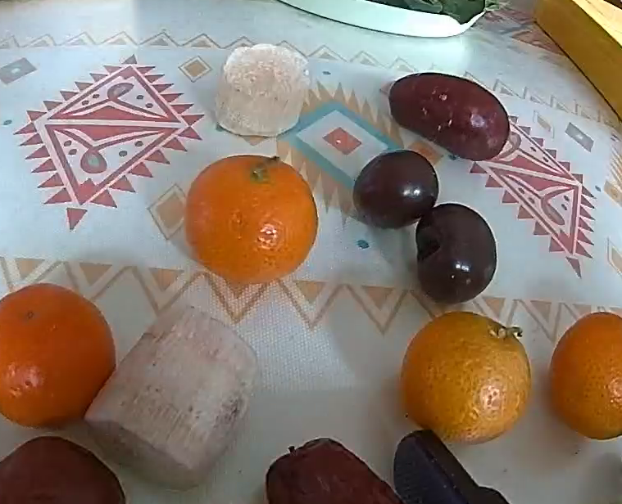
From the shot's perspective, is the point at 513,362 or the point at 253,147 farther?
the point at 253,147

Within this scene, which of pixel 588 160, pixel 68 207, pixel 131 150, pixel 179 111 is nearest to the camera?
pixel 68 207

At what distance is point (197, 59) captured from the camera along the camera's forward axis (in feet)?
0.734

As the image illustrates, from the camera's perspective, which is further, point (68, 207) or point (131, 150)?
point (131, 150)

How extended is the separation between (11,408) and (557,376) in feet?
0.455

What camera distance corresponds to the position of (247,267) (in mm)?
129

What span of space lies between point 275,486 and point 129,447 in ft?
0.100

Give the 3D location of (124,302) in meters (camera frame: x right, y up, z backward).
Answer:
(-0.051, -0.014, -0.132)

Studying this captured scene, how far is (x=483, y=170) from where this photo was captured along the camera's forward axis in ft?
0.680

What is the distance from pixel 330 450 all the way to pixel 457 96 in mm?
142

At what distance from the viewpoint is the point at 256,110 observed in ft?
0.586

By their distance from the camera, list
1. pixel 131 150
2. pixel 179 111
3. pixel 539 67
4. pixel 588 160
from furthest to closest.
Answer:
1. pixel 539 67
2. pixel 588 160
3. pixel 179 111
4. pixel 131 150

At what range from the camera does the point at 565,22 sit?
0.340 m

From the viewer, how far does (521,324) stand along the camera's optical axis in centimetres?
15.7

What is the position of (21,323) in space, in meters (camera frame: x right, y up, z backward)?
(-0.058, -0.014, -0.090)

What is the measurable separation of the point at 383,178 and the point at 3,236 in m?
0.120

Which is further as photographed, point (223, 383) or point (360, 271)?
point (360, 271)

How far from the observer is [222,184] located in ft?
0.419

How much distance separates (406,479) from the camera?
10.4 cm

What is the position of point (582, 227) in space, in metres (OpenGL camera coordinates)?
(0.121, 0.012, -0.200)

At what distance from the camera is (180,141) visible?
0.181 metres

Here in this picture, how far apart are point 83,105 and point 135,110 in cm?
2.3

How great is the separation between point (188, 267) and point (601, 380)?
122 millimetres
